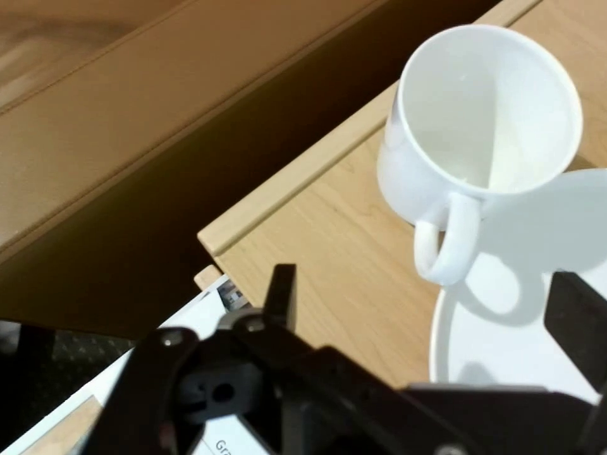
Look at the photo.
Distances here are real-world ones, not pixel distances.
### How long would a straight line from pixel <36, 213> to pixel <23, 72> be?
37.4 cm

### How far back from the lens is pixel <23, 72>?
61.7 cm

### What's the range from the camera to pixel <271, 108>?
41.0 cm

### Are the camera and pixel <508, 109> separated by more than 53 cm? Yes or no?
No

